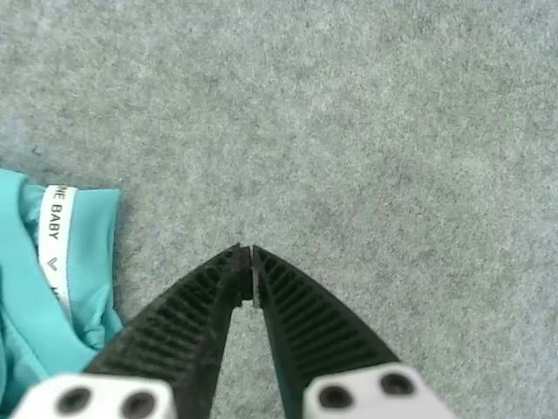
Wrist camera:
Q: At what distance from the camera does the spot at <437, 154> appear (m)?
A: Approximately 0.212 m
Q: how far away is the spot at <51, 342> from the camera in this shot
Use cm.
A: Approximately 14.8 cm
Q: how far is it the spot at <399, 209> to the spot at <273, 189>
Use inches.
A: Approximately 2.7 in
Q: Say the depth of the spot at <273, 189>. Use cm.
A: Approximately 18.7 cm
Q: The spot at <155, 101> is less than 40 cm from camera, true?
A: Yep
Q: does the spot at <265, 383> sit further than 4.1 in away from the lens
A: Yep
